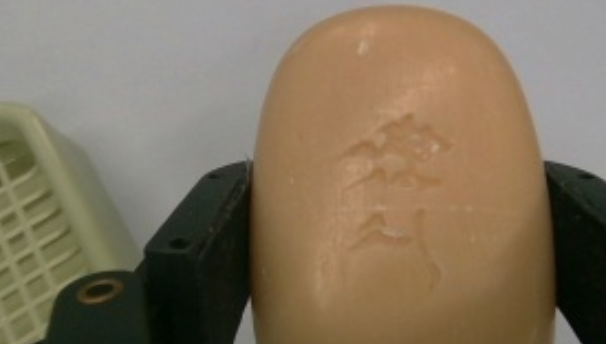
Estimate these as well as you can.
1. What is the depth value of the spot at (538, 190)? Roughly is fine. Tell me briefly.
8 cm, roughly.
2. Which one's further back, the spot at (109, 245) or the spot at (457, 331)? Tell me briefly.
Farther: the spot at (109, 245)
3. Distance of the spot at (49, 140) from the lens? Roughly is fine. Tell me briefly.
It's about 18 cm away.
